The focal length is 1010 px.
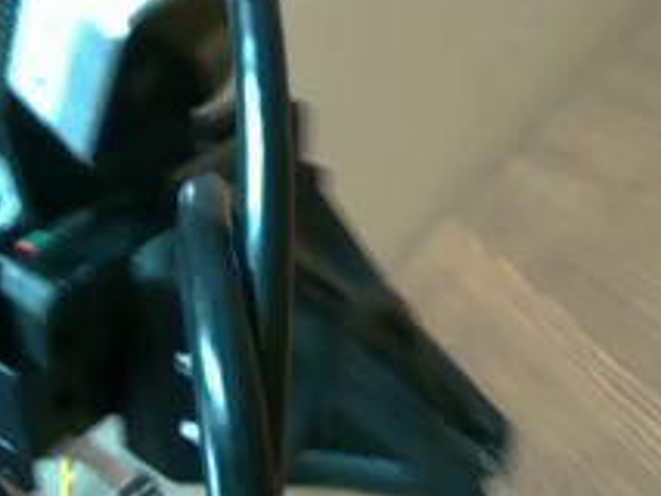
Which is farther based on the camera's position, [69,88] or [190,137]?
[190,137]

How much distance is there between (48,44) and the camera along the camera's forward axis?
0.613ft

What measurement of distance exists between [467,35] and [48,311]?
2.844 ft

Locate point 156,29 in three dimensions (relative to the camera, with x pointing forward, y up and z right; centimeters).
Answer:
(17.6, 3.8, -3.1)

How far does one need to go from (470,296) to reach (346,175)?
19.4 centimetres

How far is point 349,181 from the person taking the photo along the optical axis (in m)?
1.03

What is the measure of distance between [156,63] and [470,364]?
69.9 cm

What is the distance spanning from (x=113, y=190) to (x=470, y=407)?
0.288ft

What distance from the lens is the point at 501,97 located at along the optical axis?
1041 millimetres

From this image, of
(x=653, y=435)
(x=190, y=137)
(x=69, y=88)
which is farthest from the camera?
(x=653, y=435)

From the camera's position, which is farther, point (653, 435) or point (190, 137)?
point (653, 435)

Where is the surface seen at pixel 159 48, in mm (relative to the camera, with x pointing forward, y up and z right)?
(181, 36, -31)

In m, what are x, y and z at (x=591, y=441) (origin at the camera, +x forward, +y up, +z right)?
(0.696, -0.133, 0.177)

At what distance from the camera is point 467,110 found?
3.408 feet

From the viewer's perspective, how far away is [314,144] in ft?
3.33

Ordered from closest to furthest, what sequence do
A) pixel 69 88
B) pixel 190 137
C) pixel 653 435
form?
1. pixel 69 88
2. pixel 190 137
3. pixel 653 435

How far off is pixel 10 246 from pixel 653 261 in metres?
0.65

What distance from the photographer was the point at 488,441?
0.661 ft

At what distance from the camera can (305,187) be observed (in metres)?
0.23

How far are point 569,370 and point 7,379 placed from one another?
1.992 feet

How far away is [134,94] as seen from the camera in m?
0.19

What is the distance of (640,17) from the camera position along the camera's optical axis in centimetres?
104.4
